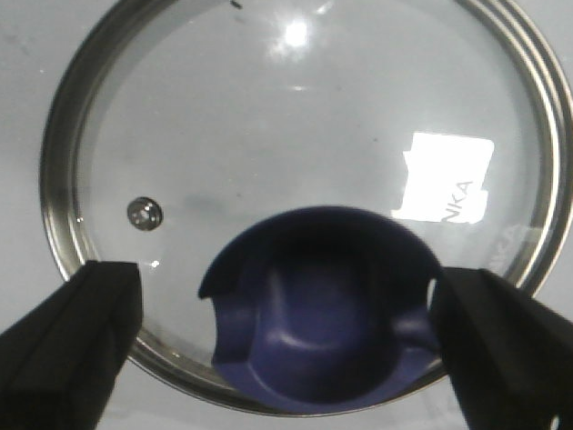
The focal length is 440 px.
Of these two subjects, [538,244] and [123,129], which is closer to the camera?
[123,129]

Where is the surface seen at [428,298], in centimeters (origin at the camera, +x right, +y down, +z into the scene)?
(3.6, 2.1, 11.3)

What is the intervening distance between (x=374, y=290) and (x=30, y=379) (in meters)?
0.078

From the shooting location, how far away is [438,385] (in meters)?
0.194

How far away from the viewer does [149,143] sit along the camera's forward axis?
146 mm

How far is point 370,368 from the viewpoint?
0.120 meters

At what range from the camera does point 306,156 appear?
0.150m

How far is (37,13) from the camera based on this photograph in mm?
128

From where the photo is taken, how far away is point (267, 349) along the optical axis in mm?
116

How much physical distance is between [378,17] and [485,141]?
5.5cm

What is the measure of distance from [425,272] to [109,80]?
10.8 cm

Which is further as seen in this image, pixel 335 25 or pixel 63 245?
pixel 63 245

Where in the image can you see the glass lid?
(296, 134)

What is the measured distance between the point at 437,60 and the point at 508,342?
9.0cm

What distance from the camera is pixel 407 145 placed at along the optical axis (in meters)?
0.149

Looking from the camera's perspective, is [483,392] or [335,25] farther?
[335,25]

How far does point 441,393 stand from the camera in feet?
0.658

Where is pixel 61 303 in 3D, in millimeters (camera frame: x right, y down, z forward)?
(-45, 17, 90)
